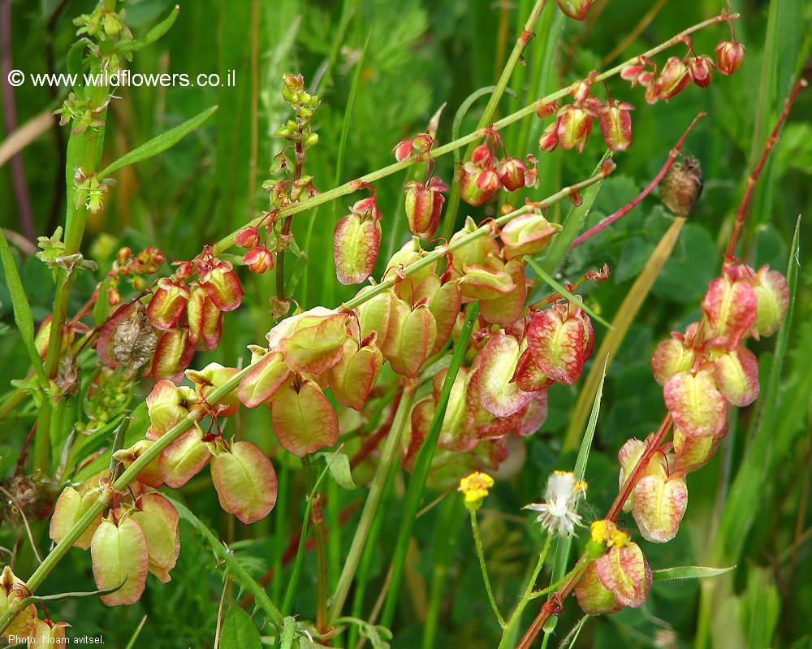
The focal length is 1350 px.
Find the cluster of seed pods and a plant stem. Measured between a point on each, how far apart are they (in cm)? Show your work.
Cluster of seed pods: pixel (695, 417), depth ≈ 20.0 cm
Plant stem: pixel (461, 142), depth ≈ 21.2 cm
Gap across the image ≈ 5.4 cm
Depth gap = 21.2 - 20.0 = 1.2 cm
Total distance = sqrt(gap across the image^2 + depth gap^2) = sqrt(5.4^2 + 1.2^2) = 5.5 cm
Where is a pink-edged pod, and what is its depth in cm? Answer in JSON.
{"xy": [244, 480], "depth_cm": 20.8}
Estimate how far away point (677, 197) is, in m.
0.26
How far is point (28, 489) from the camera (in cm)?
23.5
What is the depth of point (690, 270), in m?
0.32
